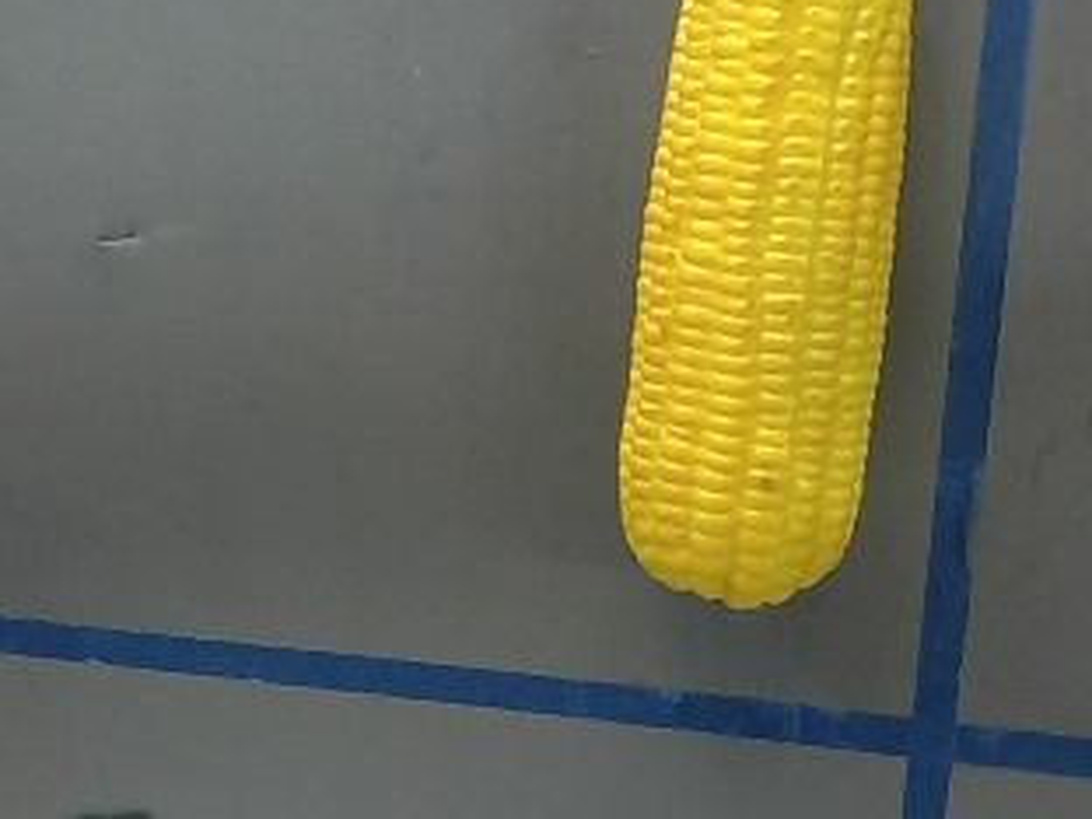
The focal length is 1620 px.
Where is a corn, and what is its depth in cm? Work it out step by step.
Position in the image: (757, 348)
Edges: (663, 120), (903, 147)
Size in pixels = √((903 − 663)² + (147 − 120)²) = 242 px
Physical size ≈ 4.7 cm
Distance from the camera = focal length × physical size ÷ size in pixels = 1620 × 4.7 ÷ 242 = 31.5 cm
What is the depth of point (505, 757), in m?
0.386
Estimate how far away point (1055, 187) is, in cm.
34.2
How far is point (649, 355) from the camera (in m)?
0.323
